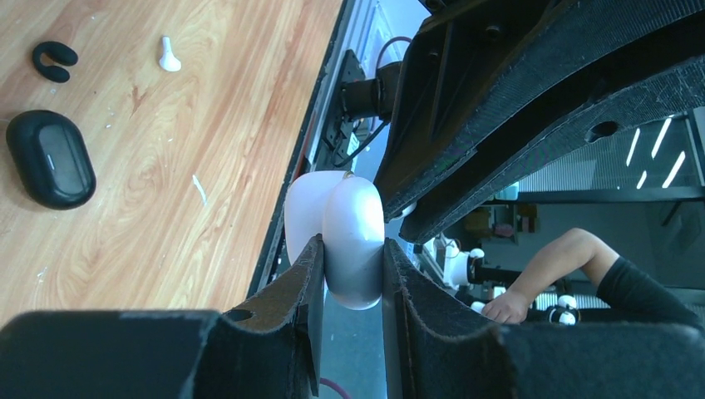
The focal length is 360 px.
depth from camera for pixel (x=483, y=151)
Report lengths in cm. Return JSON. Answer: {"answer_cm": 13.2}
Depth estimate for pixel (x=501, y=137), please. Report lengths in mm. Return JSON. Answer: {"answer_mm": 127}
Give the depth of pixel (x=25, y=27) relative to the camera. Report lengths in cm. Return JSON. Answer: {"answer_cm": 23.9}
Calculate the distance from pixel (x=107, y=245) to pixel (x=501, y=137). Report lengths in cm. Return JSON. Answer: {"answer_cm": 30.0}
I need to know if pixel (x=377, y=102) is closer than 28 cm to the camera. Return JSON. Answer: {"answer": false}
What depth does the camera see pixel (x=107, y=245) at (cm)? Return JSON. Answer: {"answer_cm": 28.2}
